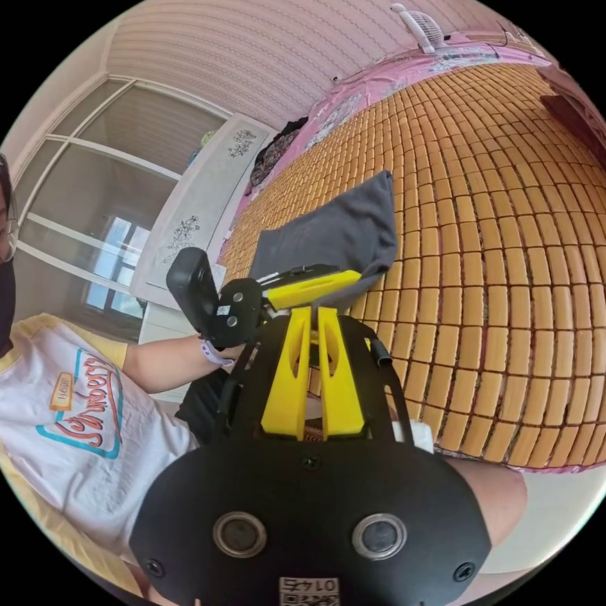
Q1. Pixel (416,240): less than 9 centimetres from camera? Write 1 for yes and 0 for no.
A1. 0

